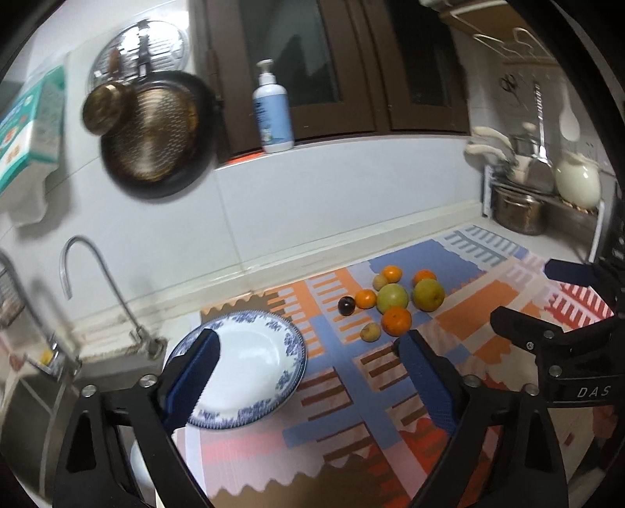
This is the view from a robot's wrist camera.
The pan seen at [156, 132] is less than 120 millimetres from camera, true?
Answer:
no
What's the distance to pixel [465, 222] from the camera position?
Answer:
59.1 centimetres
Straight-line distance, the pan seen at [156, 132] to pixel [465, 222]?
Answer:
76.8 centimetres
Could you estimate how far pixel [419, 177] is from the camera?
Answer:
50.3 centimetres
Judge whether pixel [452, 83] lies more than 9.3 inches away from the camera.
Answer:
yes
